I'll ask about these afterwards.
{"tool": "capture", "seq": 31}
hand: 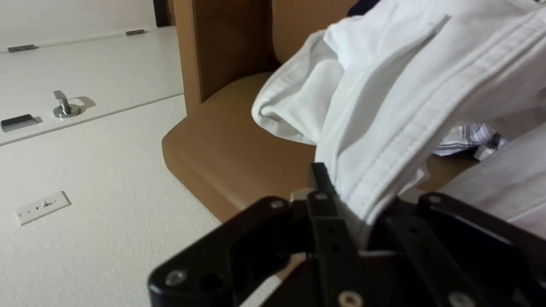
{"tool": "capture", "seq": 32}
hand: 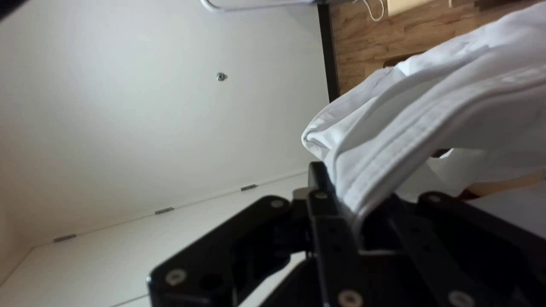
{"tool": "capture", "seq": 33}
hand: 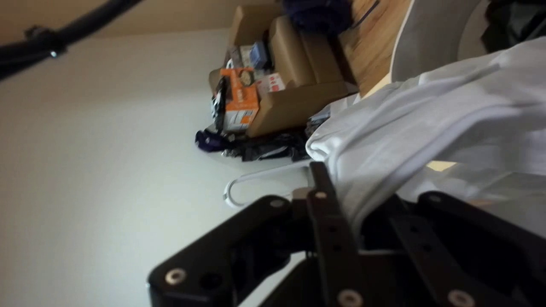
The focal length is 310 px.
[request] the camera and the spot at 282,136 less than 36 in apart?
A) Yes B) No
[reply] B
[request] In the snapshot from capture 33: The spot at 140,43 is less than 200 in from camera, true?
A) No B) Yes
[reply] B
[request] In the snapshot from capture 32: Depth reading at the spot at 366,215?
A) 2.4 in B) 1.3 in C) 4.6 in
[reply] C
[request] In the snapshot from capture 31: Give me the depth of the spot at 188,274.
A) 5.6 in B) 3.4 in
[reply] B
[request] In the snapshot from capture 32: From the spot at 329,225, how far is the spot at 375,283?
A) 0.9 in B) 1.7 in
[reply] A
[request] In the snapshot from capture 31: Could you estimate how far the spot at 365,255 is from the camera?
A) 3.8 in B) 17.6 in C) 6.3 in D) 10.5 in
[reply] A
